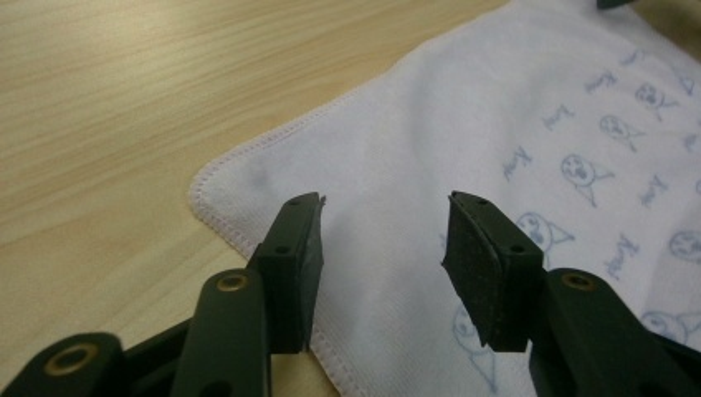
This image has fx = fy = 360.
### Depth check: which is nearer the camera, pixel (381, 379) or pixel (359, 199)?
pixel (381, 379)

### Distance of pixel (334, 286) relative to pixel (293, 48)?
around 12.2 cm

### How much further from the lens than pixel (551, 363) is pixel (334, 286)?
around 6.1 cm

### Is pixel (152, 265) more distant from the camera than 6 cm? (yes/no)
yes

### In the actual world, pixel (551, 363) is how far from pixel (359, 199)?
around 9.2 cm

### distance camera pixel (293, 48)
around 18.0 cm

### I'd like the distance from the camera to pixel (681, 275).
around 16.4 cm

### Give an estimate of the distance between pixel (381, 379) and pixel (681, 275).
around 15.3 cm

